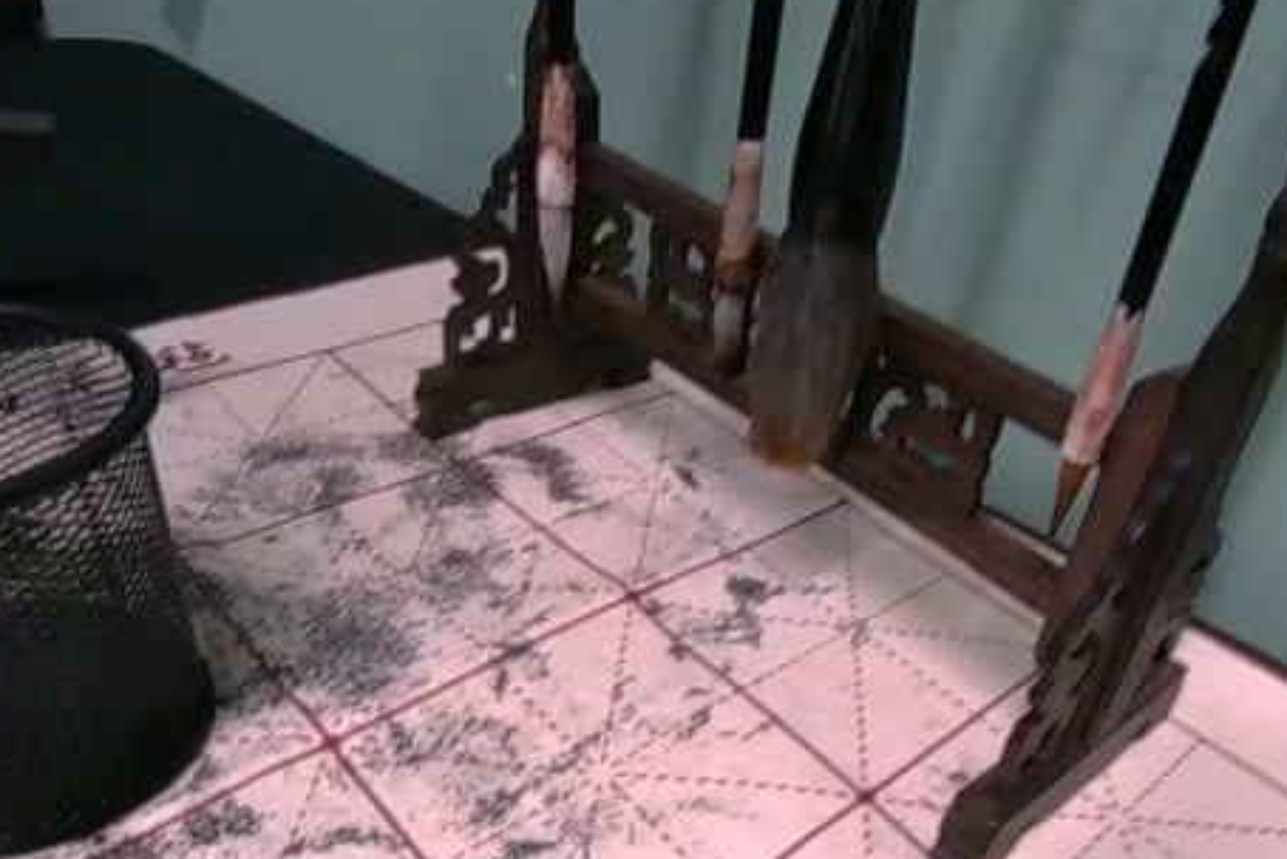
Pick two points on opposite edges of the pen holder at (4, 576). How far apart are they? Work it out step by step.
Actual span ≈ 12.4 cm
Opposite edges: (45, 318), (45, 846)
Span in pixels = 846 - 318 = 528 px
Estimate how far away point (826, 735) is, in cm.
31.8
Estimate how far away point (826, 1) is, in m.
0.411
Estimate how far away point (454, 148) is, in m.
0.588
